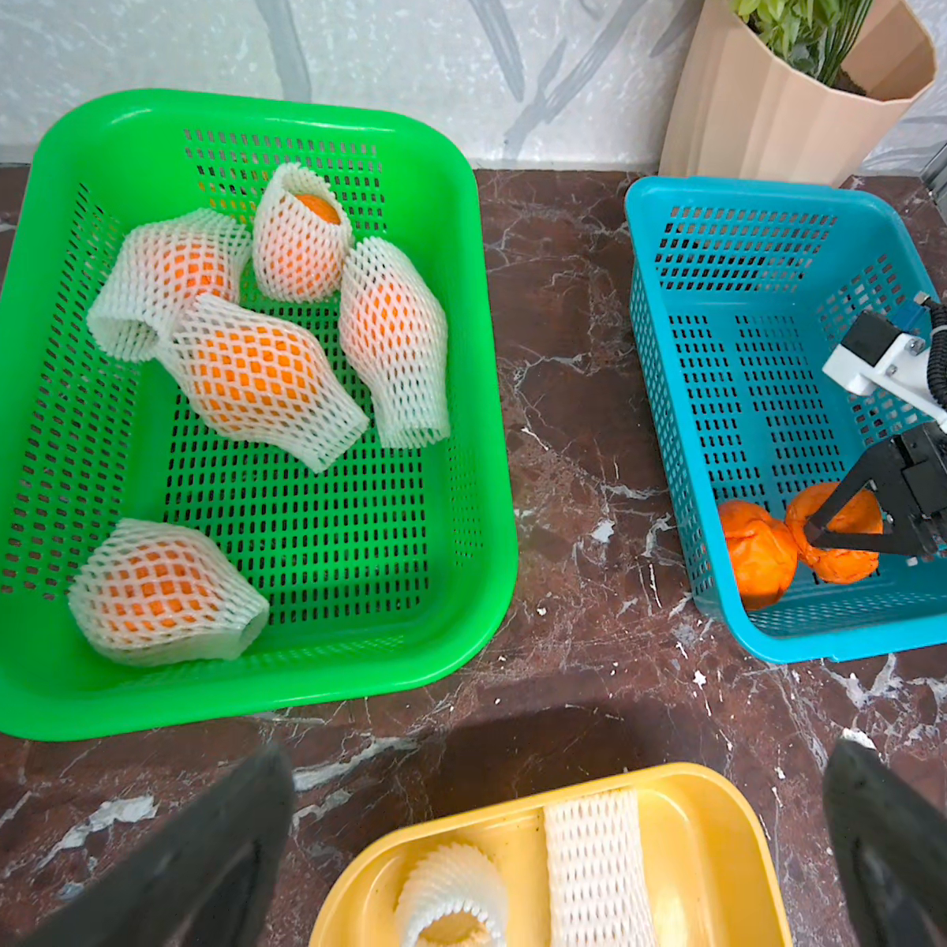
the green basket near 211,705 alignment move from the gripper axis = 0.156 m left, 0.110 m down.
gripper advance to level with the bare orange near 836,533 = 0.243 m.
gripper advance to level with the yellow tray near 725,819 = 0.134 m.
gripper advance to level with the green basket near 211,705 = 0.108 m.
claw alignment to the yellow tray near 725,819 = 0.103 m right, 0.231 m down.
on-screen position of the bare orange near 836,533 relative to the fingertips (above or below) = Above.
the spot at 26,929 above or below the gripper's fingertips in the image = Below.
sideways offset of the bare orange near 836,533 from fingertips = 0.193 m right.
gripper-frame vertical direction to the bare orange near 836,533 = Down.
